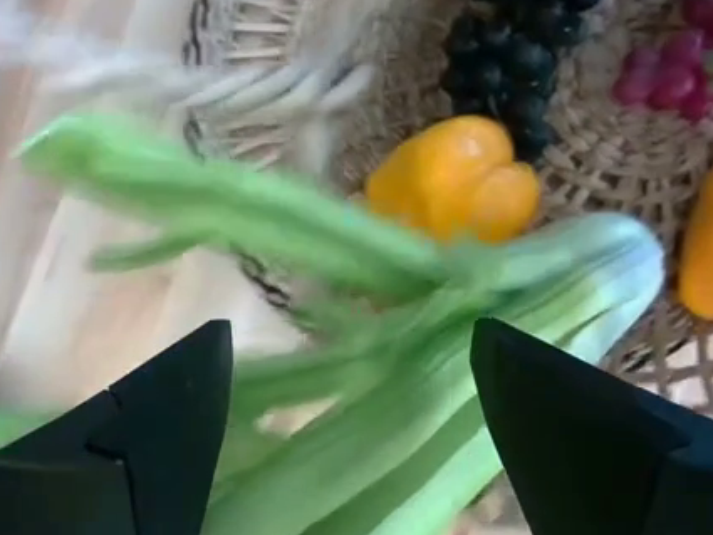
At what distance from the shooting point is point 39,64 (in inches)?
13.55

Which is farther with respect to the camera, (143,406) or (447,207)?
(447,207)

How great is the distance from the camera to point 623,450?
6.7 centimetres

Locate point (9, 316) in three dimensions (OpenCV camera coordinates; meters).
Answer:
(-0.222, 0.031, 0.331)

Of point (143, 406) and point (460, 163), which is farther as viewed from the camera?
point (460, 163)

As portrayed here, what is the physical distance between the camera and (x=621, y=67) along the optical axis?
29.9cm

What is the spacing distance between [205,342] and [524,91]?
0.251m

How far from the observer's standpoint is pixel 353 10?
13.63 inches

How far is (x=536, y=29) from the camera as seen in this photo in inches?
11.13

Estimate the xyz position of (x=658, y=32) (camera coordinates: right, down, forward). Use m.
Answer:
(0.155, -0.121, 0.290)

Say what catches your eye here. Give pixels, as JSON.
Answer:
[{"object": "leek", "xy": [453, 344]}]

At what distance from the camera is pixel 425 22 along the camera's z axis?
13.20 inches

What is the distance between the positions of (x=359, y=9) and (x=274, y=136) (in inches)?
3.88

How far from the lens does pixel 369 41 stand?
344 mm

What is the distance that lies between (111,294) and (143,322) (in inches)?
1.09

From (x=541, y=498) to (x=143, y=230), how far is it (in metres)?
0.302

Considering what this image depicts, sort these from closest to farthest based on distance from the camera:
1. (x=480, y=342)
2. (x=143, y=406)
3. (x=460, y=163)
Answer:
1. (x=143, y=406)
2. (x=480, y=342)
3. (x=460, y=163)

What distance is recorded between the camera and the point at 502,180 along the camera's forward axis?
26.2cm
